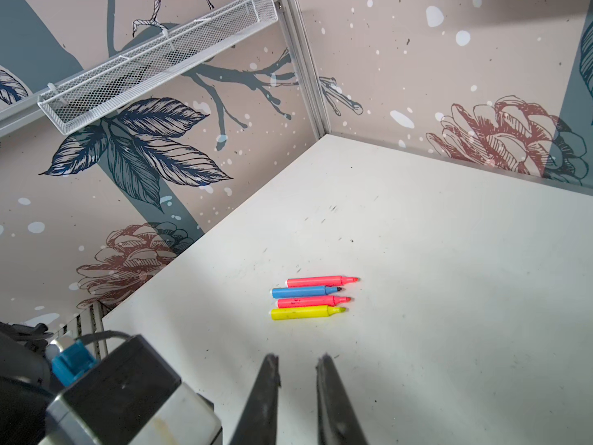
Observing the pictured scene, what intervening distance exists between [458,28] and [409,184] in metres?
0.26

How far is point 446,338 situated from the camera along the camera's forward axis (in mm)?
353

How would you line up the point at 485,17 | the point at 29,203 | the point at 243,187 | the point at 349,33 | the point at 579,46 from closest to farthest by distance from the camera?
the point at 579,46, the point at 485,17, the point at 29,203, the point at 349,33, the point at 243,187

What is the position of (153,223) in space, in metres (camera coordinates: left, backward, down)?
(0.340, -0.663, 0.001)

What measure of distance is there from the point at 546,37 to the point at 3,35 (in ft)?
2.68

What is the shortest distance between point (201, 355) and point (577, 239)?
572 millimetres

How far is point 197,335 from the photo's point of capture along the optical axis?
19.13 inches

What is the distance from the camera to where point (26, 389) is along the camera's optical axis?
14.5cm

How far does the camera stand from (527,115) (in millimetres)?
452

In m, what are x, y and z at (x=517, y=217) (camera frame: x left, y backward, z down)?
(-0.343, -0.427, -0.008)

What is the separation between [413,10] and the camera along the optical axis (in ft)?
1.58

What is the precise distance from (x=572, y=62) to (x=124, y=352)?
22.97 inches

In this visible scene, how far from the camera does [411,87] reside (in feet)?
1.88

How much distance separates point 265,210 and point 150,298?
0.981ft

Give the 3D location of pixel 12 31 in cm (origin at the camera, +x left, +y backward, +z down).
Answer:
(45.0, -43.1, -28.5)

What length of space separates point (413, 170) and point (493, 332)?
0.33 meters

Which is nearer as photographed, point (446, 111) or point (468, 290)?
point (468, 290)

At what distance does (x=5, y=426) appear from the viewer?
0.444ft

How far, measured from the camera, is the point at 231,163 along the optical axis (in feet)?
2.40

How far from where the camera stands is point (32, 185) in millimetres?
509

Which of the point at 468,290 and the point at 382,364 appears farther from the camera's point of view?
the point at 468,290

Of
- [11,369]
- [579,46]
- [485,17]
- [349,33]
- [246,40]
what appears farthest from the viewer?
[246,40]

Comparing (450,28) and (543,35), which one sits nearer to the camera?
(543,35)
